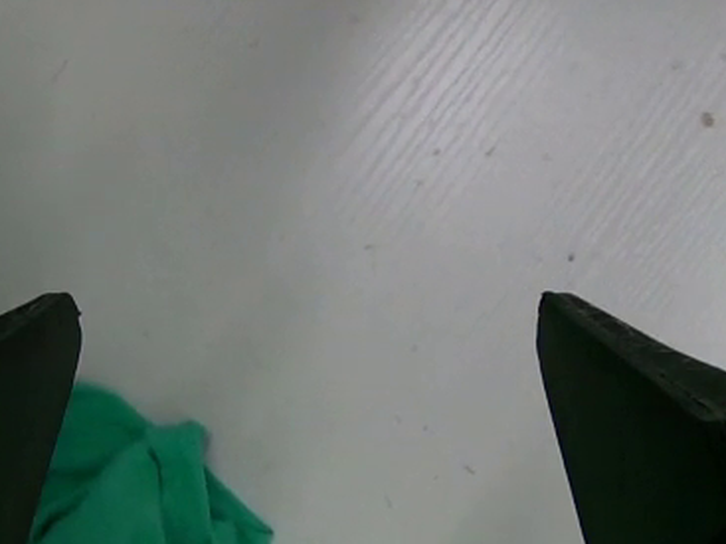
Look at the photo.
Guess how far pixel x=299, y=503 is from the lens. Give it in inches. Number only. 11.4
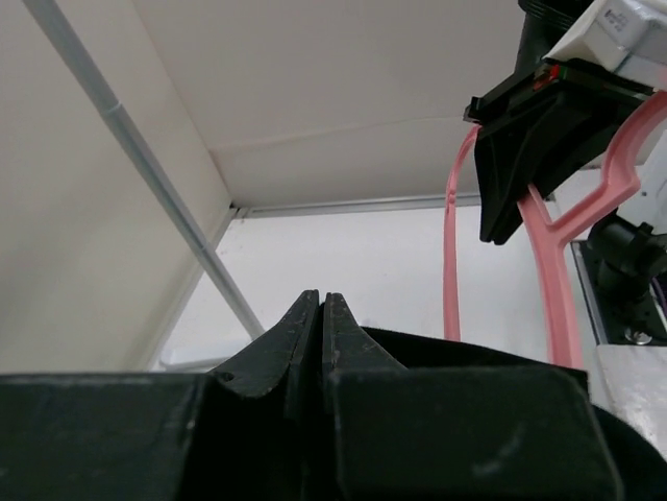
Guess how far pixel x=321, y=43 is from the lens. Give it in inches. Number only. 28.5
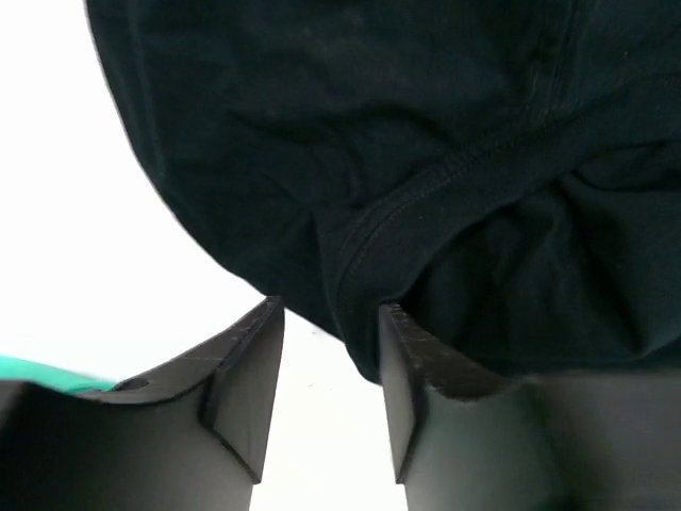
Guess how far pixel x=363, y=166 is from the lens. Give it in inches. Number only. 5.7
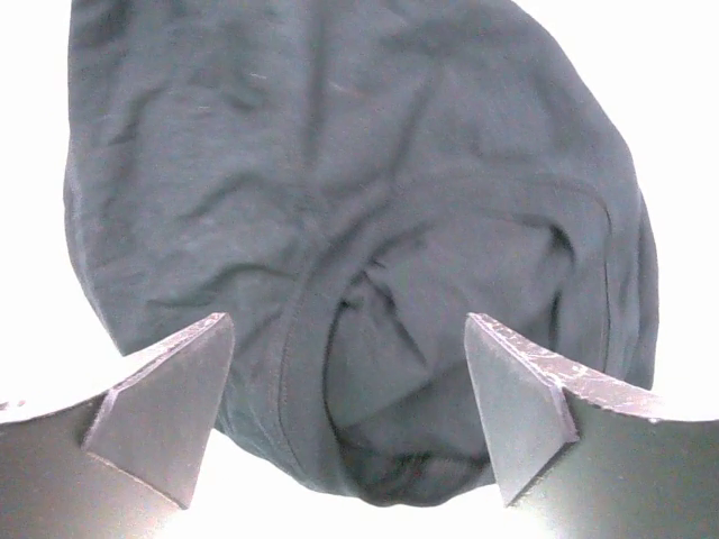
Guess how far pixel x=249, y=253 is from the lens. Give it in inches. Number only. 8.0
